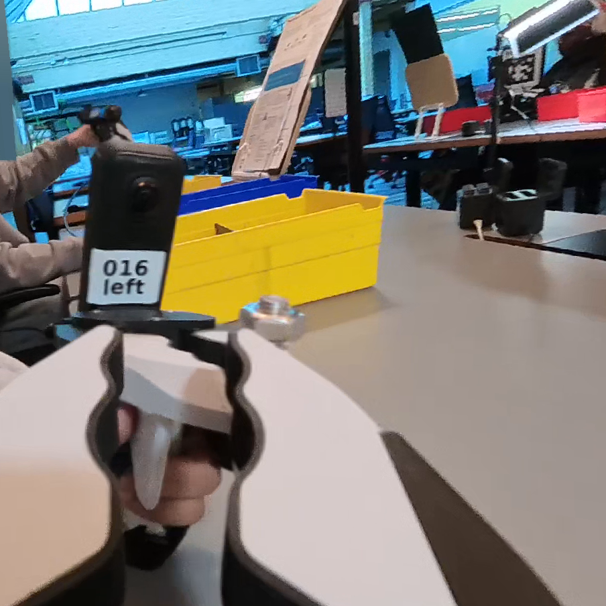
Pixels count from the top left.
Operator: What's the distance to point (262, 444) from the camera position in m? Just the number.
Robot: 0.091
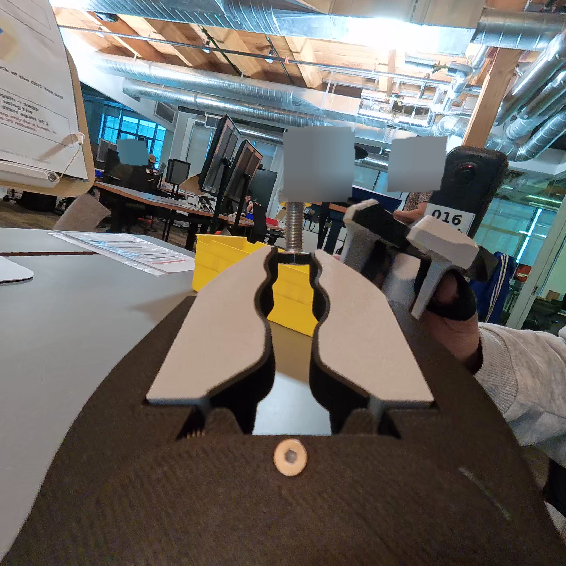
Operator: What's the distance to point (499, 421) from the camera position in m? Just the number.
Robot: 0.059
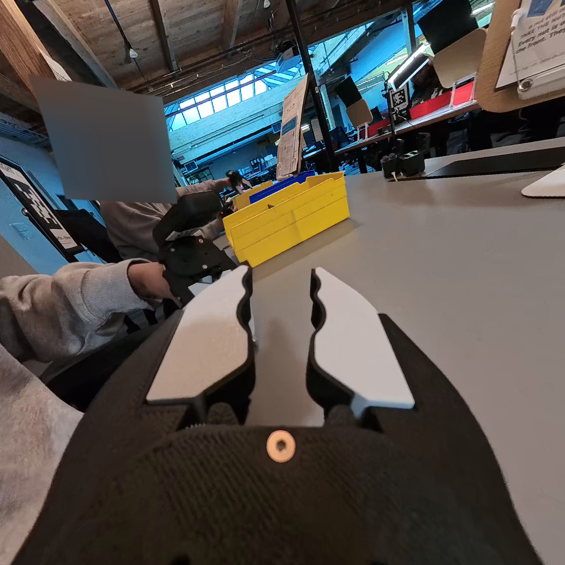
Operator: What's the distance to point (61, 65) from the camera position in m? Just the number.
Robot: 3.391
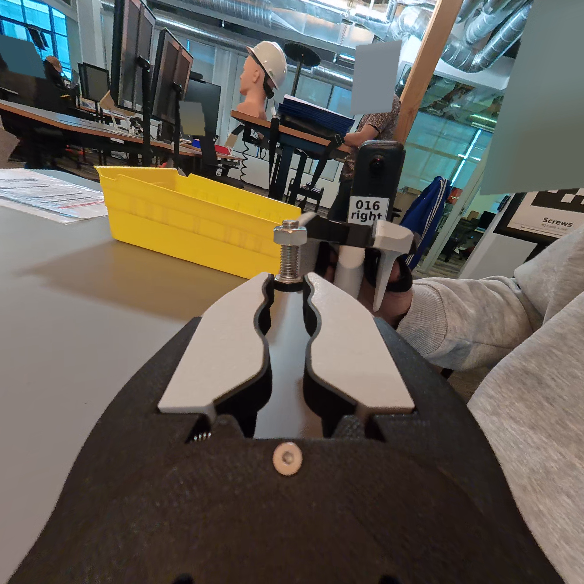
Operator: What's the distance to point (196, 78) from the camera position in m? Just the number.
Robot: 4.811
